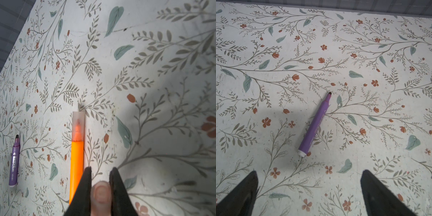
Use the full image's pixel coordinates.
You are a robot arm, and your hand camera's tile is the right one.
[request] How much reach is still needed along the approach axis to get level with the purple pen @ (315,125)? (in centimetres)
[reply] 11.1
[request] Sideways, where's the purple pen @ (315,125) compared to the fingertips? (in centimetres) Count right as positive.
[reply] 1.2
